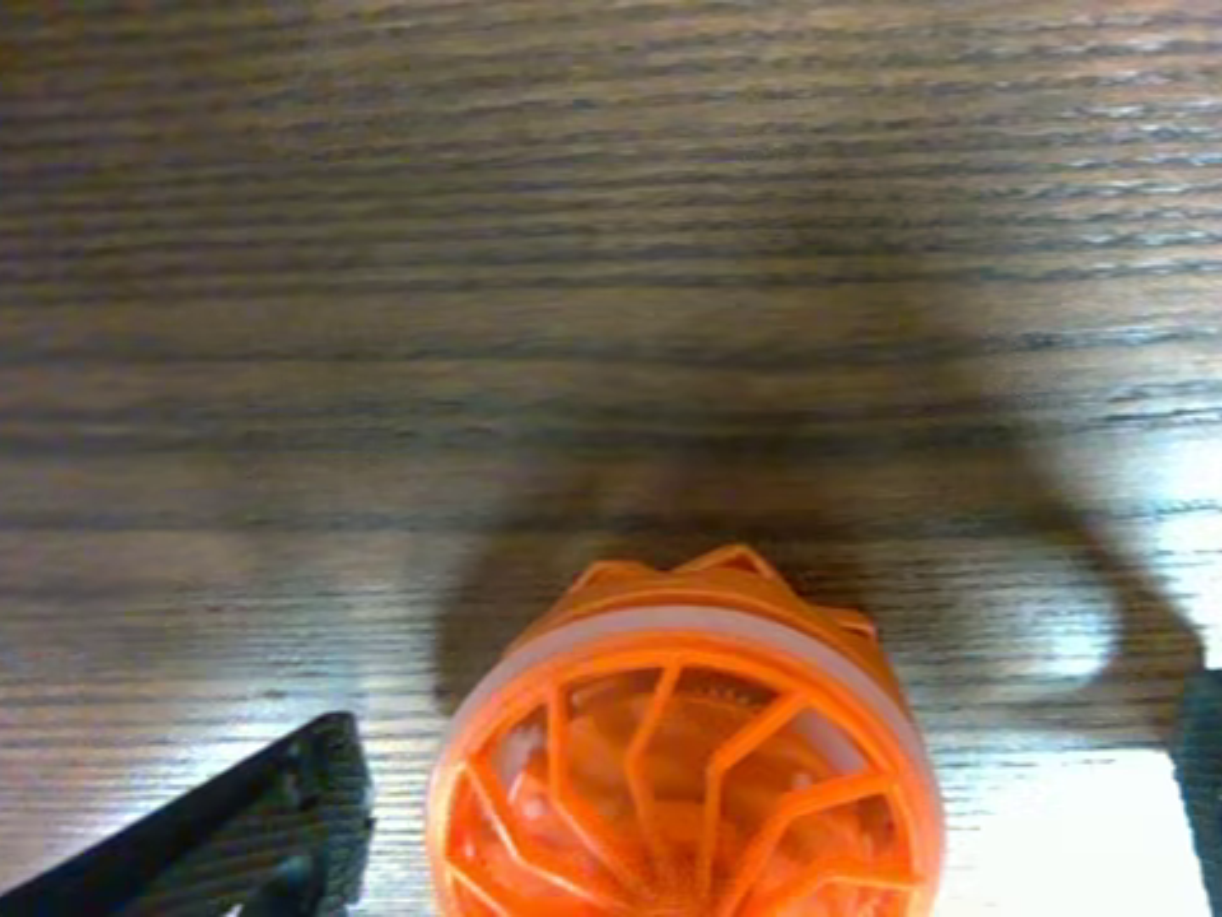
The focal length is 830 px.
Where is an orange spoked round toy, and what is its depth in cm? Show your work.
Position in the image: (681, 775)
Opposite edges: (454, 731), (915, 731)
Span in the image = 915 - 454 = 461 px
True span ≈ 4.5 cm
Depth = focal length × true span / span in the image = 830 × 4.5 / 461 = 8.1 cm
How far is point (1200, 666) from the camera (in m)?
0.10
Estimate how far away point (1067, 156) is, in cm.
8.6
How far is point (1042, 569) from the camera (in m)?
0.10
